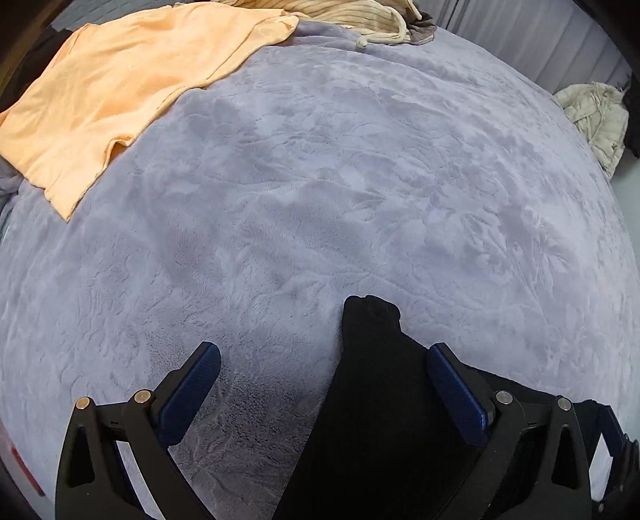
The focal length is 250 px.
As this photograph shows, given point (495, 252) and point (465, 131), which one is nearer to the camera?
point (495, 252)

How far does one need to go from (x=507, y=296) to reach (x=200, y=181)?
252 millimetres

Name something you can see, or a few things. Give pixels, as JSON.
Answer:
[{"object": "orange shirt", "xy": [120, 92]}]

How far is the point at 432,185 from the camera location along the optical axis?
180 mm

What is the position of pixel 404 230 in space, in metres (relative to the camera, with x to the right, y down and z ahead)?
(0.058, -0.029, 0.164)

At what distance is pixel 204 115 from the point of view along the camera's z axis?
185 millimetres

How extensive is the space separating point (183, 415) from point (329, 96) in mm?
273

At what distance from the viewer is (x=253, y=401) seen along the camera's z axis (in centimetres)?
11.9

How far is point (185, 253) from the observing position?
144 mm

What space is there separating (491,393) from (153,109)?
0.38 metres

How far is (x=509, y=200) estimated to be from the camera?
0.18m

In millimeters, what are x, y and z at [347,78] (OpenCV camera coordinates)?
(29, -221, 216)

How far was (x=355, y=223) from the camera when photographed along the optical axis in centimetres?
16.2

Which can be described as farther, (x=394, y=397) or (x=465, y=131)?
(x=465, y=131)

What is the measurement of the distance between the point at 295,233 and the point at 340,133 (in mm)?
106

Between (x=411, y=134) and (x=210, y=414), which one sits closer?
(x=210, y=414)

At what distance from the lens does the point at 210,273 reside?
14.2 centimetres

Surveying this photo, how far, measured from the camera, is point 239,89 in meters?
0.20
